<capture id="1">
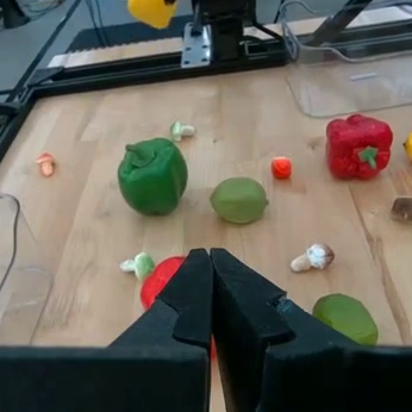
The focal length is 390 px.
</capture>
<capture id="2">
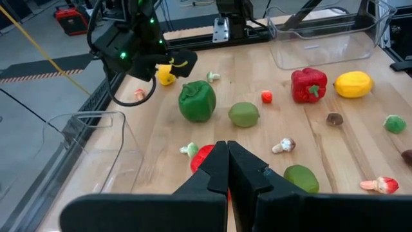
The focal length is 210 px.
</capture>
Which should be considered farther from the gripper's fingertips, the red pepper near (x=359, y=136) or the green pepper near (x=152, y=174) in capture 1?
red pepper

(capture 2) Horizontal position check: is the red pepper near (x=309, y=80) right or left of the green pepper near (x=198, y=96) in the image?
right

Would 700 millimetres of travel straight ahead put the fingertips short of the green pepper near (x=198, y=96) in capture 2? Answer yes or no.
no

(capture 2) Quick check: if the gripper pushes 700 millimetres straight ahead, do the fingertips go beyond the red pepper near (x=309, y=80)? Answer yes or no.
yes

